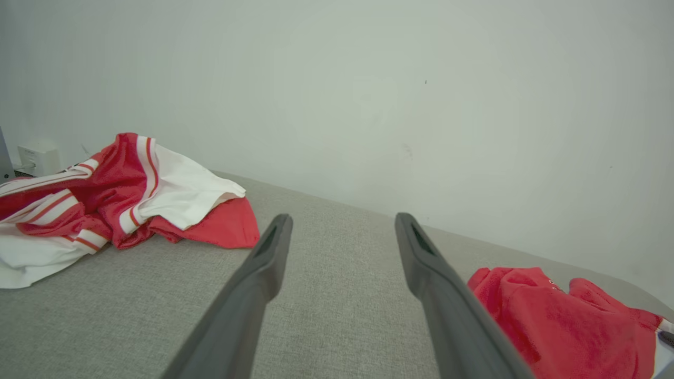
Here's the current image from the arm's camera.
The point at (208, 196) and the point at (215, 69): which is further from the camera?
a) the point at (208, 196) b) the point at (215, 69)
b
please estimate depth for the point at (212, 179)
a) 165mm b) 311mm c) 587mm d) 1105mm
b
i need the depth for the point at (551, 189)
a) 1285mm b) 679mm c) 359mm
b
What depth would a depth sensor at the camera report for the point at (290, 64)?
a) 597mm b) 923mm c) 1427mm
a
